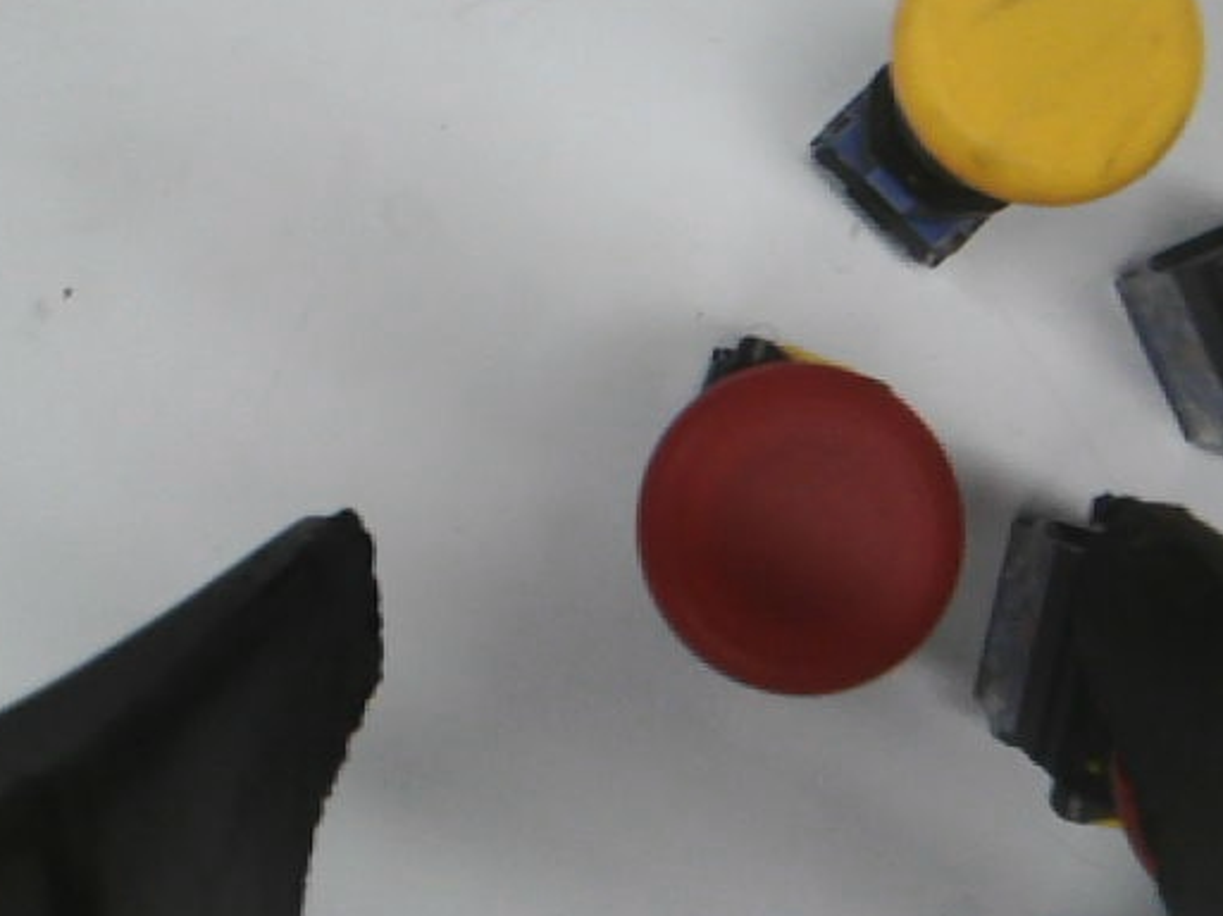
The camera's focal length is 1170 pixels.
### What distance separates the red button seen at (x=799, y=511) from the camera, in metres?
0.137

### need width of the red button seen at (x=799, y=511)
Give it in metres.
0.038

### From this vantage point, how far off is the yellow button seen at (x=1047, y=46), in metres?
0.143

